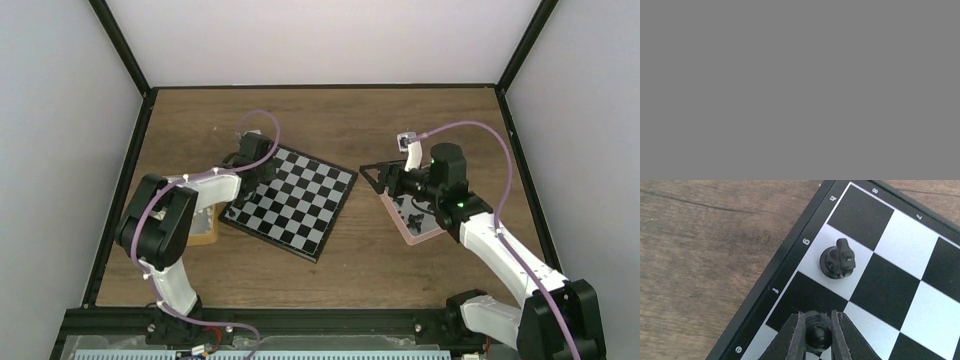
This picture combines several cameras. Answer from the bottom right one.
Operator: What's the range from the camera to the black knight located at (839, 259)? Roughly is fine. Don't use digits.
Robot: Ten centimetres.
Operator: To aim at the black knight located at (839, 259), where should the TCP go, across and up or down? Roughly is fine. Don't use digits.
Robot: Right: one centimetre and up: two centimetres.
